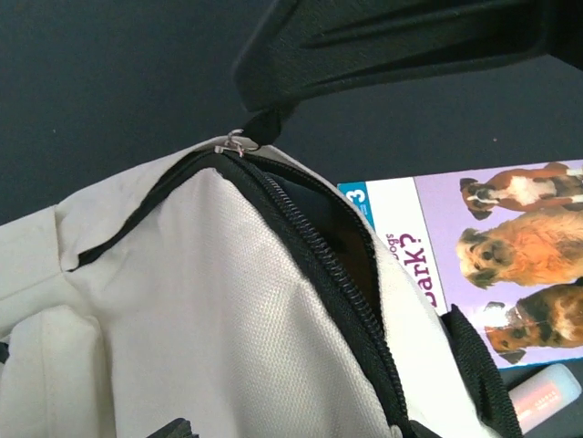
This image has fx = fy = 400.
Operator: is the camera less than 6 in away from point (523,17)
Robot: yep
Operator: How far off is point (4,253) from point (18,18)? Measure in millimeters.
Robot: 297
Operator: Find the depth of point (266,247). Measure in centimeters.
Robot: 12.4
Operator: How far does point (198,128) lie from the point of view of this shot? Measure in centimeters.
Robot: 34.7
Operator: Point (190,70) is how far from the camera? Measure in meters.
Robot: 0.373
